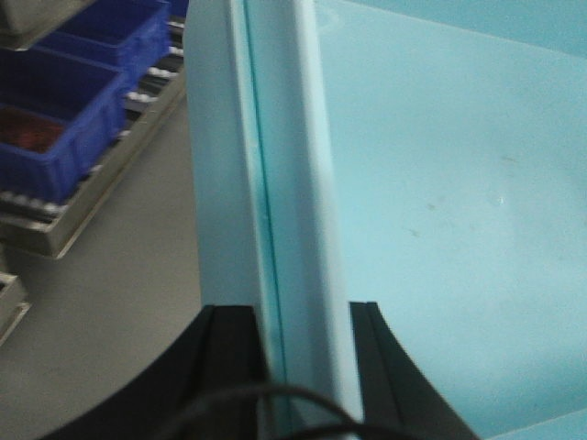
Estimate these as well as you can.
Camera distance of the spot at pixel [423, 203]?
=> 21.1cm
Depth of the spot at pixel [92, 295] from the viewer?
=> 114.4cm
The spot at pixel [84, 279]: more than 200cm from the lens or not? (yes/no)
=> no
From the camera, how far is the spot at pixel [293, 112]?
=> 10.8cm
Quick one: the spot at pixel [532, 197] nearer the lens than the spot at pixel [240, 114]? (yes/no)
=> no
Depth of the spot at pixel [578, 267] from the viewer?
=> 25.0cm
